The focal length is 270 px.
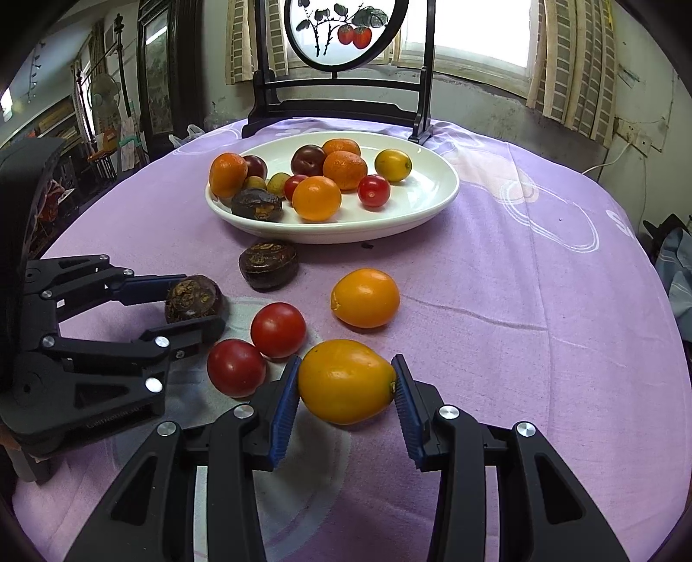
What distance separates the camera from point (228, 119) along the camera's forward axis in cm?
118.4

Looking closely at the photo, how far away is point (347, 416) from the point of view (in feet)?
0.32

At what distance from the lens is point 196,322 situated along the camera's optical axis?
12.9cm

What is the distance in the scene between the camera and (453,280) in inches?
7.23

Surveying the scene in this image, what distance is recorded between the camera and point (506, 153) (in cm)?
36.0

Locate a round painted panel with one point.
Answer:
[346, 29]

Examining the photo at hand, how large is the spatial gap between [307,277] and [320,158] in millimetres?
140

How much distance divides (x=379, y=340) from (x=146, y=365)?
0.410 feet

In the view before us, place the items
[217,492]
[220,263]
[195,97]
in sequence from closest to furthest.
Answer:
[217,492], [220,263], [195,97]

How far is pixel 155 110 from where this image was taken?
40.78 inches

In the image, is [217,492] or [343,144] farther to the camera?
[343,144]

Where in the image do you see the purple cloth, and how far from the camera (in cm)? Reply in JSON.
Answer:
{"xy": [519, 303], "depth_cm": 16.8}

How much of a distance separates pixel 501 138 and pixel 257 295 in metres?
1.07

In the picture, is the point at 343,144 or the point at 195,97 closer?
the point at 343,144

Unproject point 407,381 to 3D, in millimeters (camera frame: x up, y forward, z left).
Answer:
(-32, 94, -22)

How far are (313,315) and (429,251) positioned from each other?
0.348 ft

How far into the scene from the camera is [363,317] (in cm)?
14.4

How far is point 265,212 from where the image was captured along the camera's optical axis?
195 mm

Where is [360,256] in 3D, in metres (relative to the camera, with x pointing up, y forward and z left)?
(0.029, 0.200, -0.010)

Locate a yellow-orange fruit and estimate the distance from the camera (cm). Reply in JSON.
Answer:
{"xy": [346, 389], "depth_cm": 9.6}
